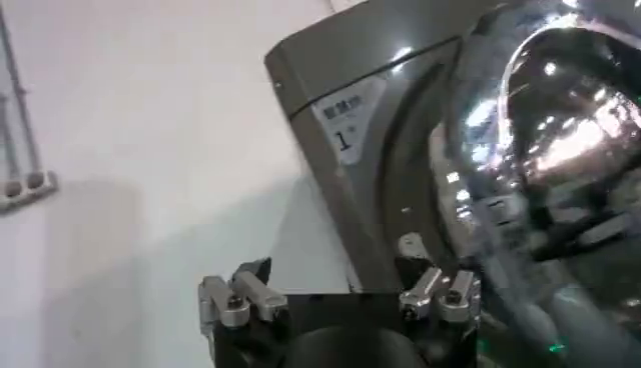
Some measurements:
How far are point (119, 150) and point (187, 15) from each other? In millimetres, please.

Looks like 680 mm.

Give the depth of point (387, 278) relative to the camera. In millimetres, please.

Point (387, 278) sits about 484 mm away.

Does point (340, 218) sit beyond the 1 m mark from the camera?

No

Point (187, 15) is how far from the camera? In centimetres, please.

Depth: 148.7 cm.

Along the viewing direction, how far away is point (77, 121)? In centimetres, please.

It's roughly 137.6 cm from the lens.

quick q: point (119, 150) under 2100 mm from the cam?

Yes

